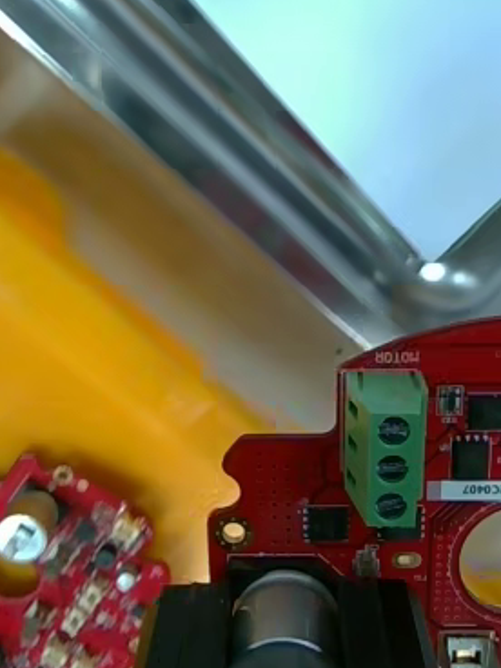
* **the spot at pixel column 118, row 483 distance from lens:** 0.250 metres
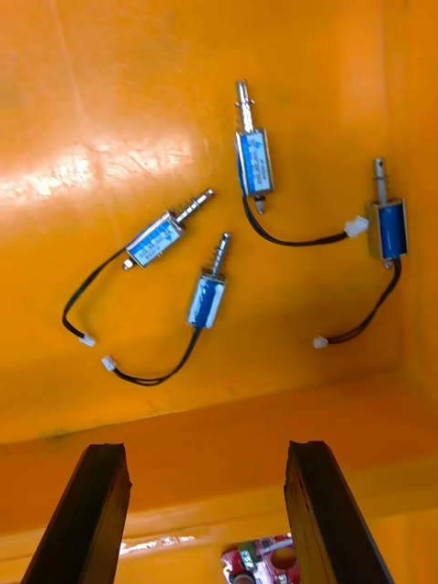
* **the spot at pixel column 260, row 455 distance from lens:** 0.190 metres
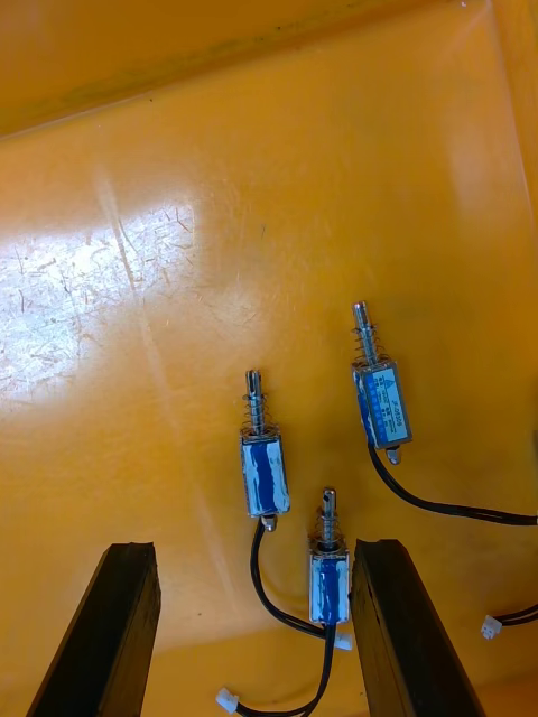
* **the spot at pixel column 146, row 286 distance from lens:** 0.166 metres
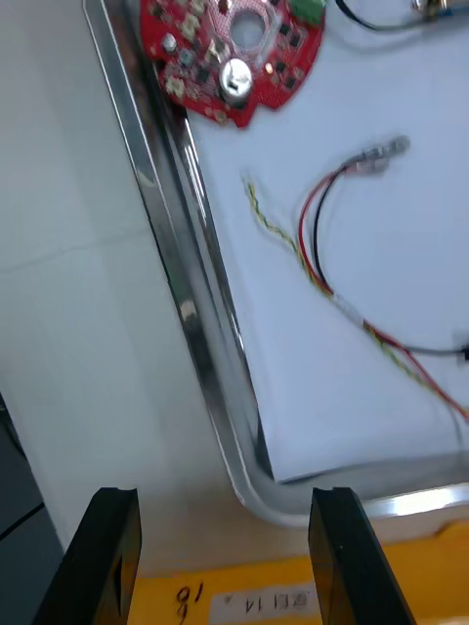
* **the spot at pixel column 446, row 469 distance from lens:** 0.224 metres
